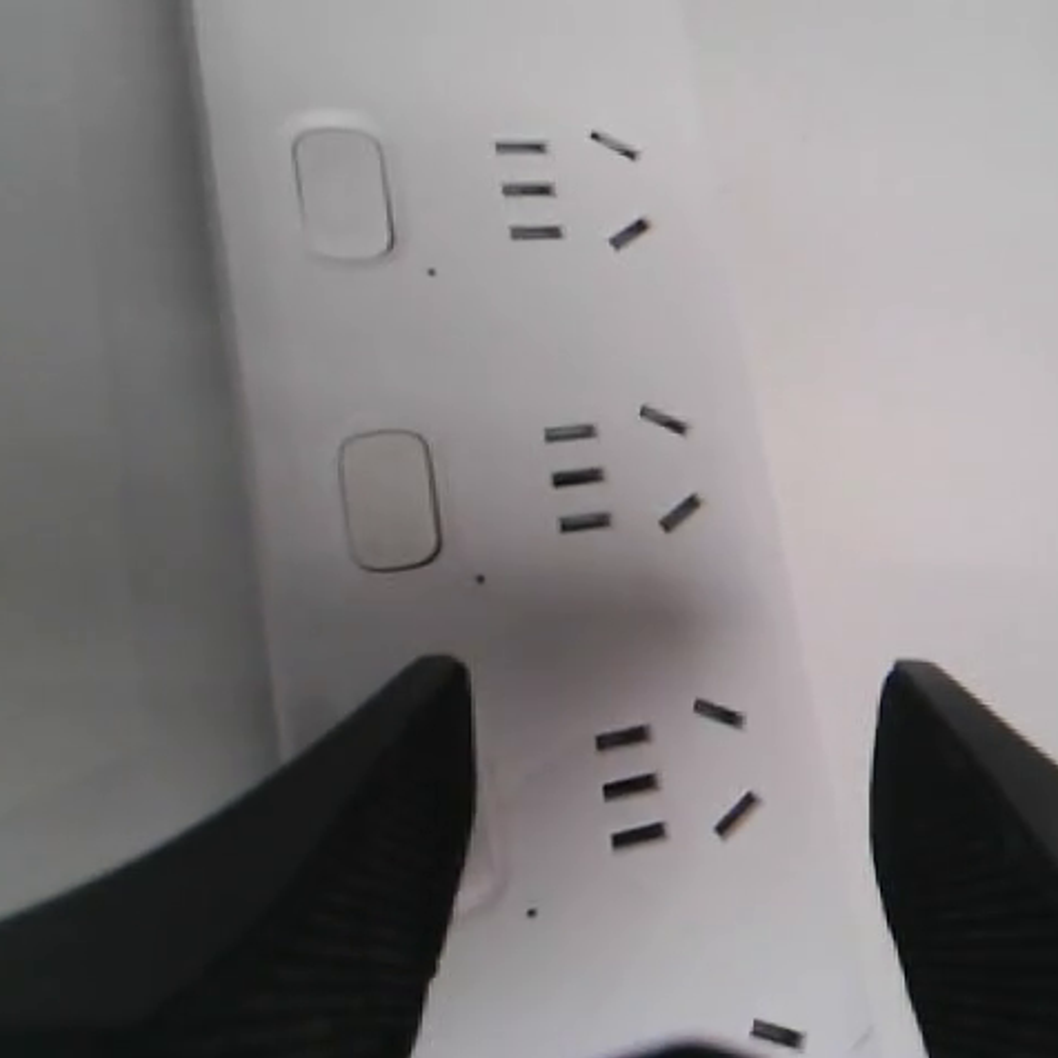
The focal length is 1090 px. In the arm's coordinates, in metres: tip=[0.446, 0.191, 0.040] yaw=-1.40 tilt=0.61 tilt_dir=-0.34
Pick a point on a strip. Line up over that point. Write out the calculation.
Strip: pixel (750, 801)
Spot straight below the gripper: (599, 770)
Offset right in the picture ≈ 0.022 m
Offset up in the picture ≈ -0.005 m
Picture right, in the arm's axes = (cos(yaw), sin(yaw)) = (cos(-1.40), sin(-1.40)) = (0.170, -0.985)
Picture up, in the arm's axes = (-sin(yaw), cos(yaw)) = (0.985, 0.170)
Move = offset right × picture right + offset up × picture up = 0.022 × (0.170, -0.985) + (-0.005) × (0.985, 0.170) = (-0.001, -0.023) m
Target = tip + move = (0.446, 0.191) + (-0.001, -0.023) = (0.445, 0.168) m
Distance to move = √((-0.001)² + (-0.023)²) = 0.023 m
Lined up already (within 0.02 m)? 0.023 ≥ 0.02, so no
